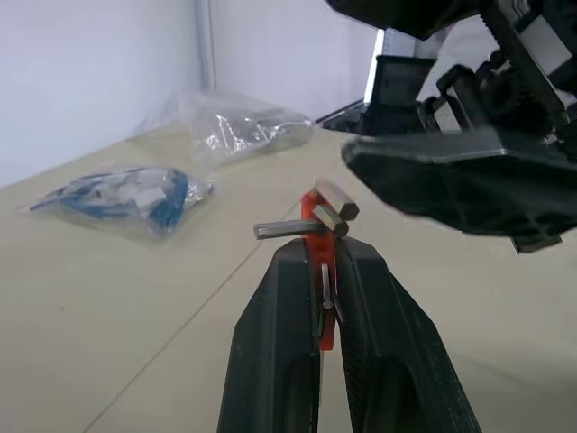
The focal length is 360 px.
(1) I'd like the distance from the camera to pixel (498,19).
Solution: It's 10.8 cm away.
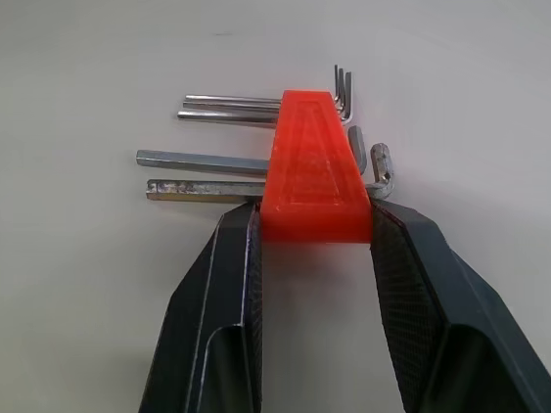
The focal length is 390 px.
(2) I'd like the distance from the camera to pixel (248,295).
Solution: It's 6.3 cm away.
